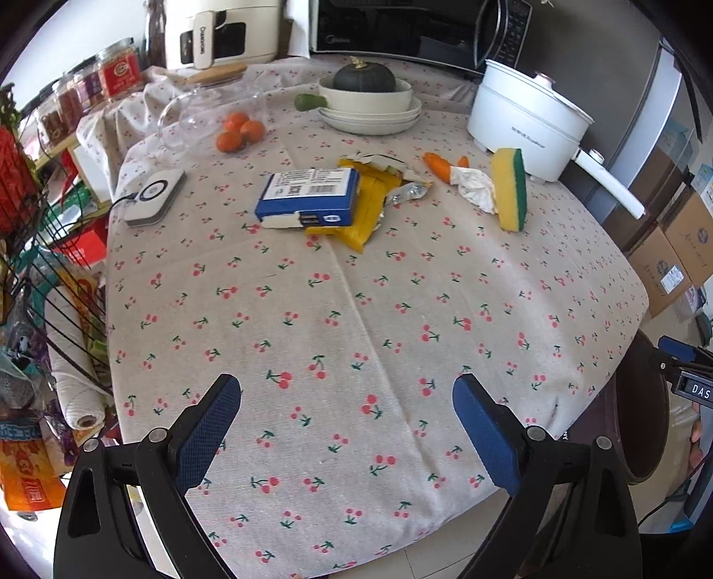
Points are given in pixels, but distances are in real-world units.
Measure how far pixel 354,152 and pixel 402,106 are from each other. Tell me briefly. Going straight from pixel 354,152 to pixel 402,106 covers 11.4 centimetres.
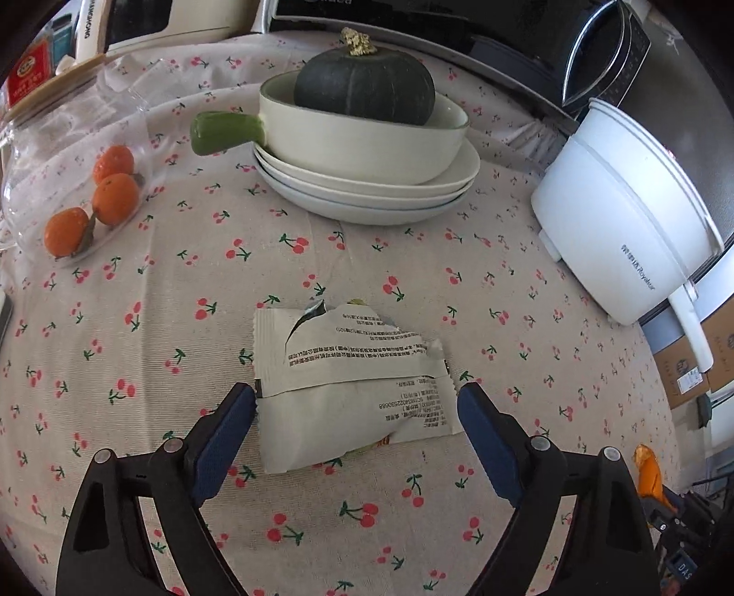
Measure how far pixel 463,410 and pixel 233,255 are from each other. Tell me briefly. Going straight from pixel 463,410 to pixel 233,255 covers 14.2 centimetres.
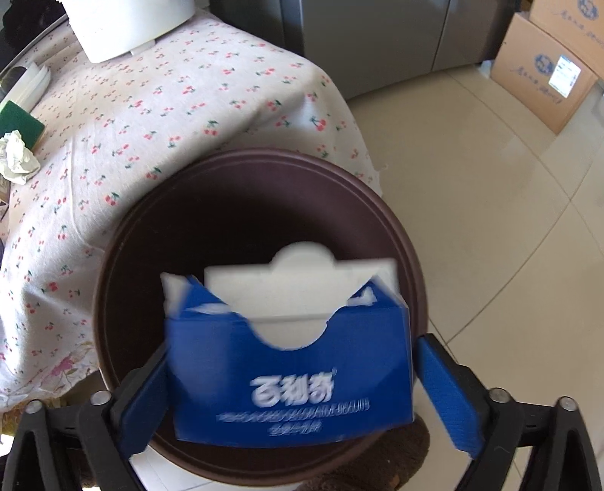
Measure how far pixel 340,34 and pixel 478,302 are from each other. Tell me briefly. Going straight from pixel 340,34 to pixel 478,302 covers 53.9 centimetres.
